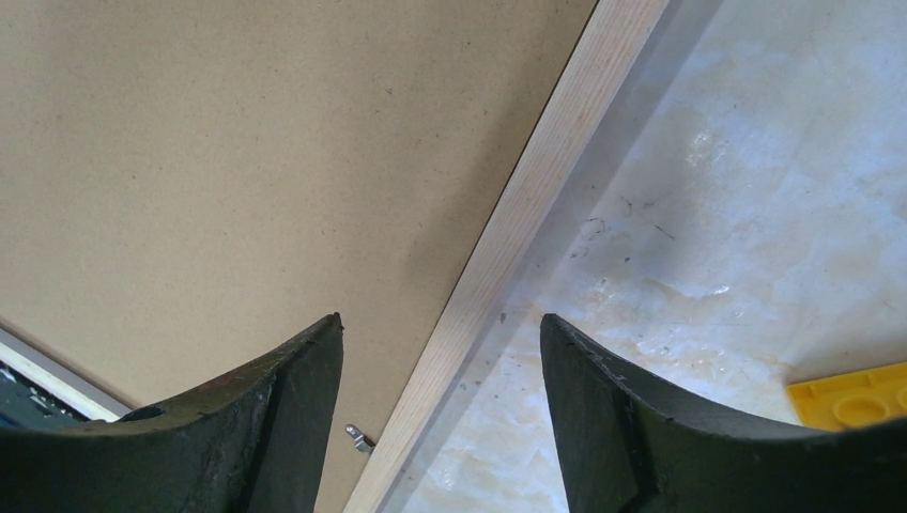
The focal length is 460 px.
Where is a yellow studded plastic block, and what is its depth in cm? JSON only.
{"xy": [845, 401], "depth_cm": 14.4}
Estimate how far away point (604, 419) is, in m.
0.089
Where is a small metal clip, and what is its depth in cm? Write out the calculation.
Position in the image: (364, 444)
Opposite edges: (346, 426), (371, 452)
Size in pixels = sqrt((371 - 346)^2 + (452 - 426)^2) = 36 px
True size ≈ 1.9 cm
Depth = focal length * true size / size in pixels = 460 * 1.9 / 36 = 24.3 cm
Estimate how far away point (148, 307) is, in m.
0.240
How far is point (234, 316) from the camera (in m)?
0.221
